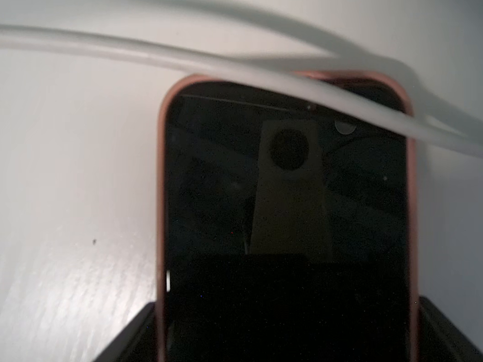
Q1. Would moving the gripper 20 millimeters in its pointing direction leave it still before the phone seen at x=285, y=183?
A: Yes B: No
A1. B

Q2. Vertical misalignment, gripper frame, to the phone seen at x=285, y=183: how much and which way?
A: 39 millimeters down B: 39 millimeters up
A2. B

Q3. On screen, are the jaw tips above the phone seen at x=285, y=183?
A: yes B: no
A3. B

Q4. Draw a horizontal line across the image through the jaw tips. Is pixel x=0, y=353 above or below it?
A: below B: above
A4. A

